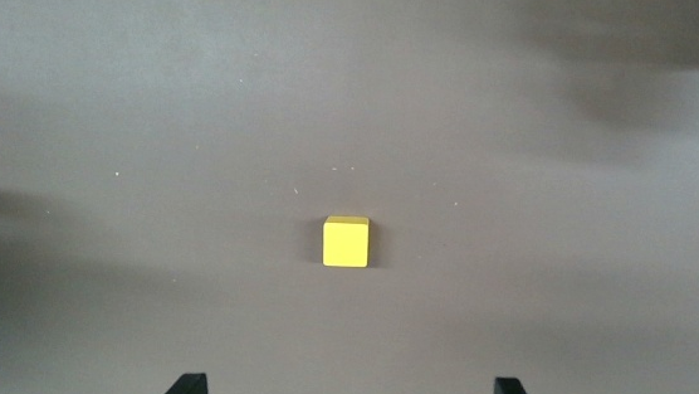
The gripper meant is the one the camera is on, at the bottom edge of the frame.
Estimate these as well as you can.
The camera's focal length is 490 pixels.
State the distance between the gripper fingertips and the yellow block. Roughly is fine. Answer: 385 mm.
